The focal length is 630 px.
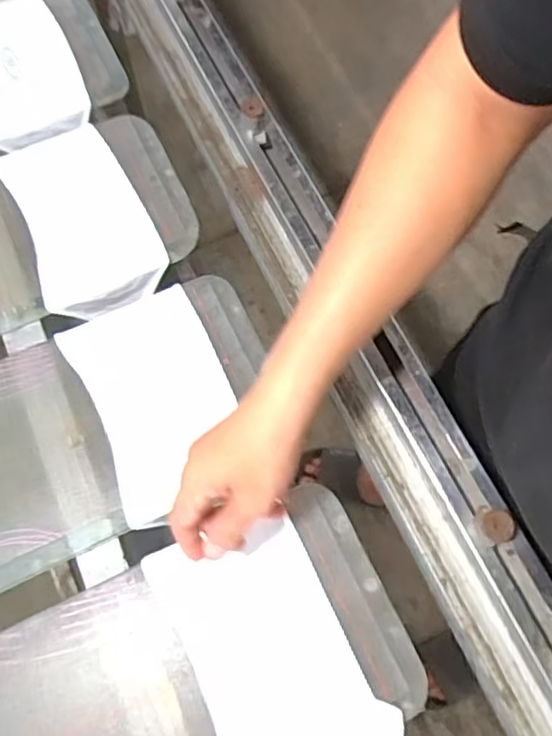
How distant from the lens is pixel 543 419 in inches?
14.13

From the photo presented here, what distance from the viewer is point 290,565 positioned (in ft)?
1.778

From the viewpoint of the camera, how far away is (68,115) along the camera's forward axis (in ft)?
2.367

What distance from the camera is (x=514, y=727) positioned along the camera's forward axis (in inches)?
19.90

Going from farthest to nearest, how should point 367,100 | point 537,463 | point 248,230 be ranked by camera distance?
point 367,100, point 248,230, point 537,463

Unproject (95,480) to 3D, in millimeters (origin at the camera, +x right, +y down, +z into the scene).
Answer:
(-163, 101, 571)

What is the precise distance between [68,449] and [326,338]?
0.294 m

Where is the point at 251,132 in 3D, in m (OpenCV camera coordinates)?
(-0.027, -0.254, 0.662)

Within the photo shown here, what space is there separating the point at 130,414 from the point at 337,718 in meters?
0.305

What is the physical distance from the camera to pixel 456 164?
376mm

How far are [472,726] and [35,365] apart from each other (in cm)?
108.1

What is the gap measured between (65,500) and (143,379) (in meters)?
0.128

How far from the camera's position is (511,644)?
52.1 centimetres

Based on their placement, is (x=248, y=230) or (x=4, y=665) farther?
(x=248, y=230)

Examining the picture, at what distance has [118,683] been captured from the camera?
20.38 inches

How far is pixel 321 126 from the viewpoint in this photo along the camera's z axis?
1710 millimetres

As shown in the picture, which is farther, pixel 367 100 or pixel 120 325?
pixel 367 100

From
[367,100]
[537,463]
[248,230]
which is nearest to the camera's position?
[537,463]

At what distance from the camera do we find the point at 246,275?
5.091 ft

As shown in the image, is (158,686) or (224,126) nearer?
(158,686)

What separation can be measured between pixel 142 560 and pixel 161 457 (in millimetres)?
90

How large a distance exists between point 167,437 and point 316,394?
0.205 m

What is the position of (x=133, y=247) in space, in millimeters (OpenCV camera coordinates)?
(-150, -127, 651)
